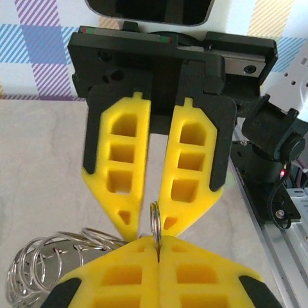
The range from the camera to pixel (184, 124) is 10.8 centimeters.
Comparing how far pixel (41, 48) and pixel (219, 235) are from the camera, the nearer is pixel (219, 235).
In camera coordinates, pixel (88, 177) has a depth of 10.4 centimeters.
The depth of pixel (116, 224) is 10.3 centimeters.
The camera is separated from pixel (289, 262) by 34.3 centimeters.
